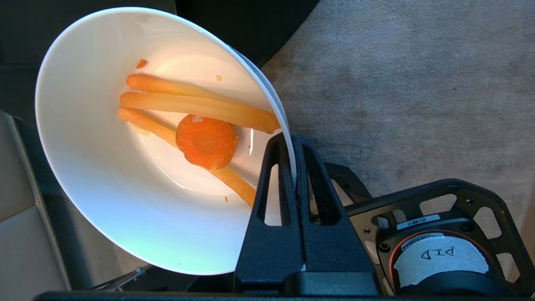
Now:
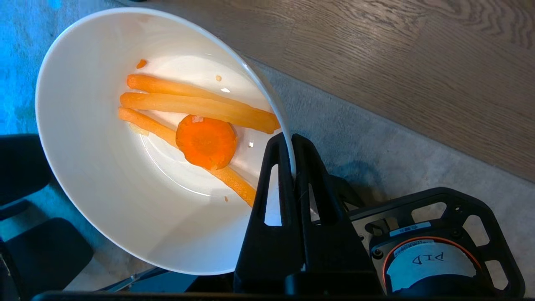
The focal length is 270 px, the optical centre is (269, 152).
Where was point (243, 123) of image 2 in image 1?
moved
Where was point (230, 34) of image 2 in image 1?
[303, 29]
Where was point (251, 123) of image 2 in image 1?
moved
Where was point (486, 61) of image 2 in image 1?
out of view
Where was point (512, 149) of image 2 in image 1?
out of view
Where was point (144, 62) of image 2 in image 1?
moved
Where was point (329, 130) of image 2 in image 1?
[391, 146]
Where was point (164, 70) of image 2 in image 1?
moved
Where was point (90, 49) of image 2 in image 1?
moved
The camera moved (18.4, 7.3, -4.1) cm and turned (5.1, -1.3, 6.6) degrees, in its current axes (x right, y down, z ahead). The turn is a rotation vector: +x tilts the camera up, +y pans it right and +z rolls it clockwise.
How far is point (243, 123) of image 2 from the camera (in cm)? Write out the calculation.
Same point in image 1: it moved, so can't triangulate
Depth by eye ≈ 12.4 cm
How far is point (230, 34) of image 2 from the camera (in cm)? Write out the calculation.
Same point in image 1: (303, 29)
Lens distortion: small
Corrected for the turn = (303, 29) rotated by (-5.1, 1.3, -6.6) degrees = (295, 53)
Parallax in x = 295 - 230 = 65 px
Pixels from centre = 295 - 269 = 26 px
Depth = (focal length · move right - pixels from centre · move ahead) / parallax = (270 · 18.4 - 26 · (-4.1)) / 65 = (4968 - (-106.6)) / 65 = 5074.6 / 65 = 78.1 cm
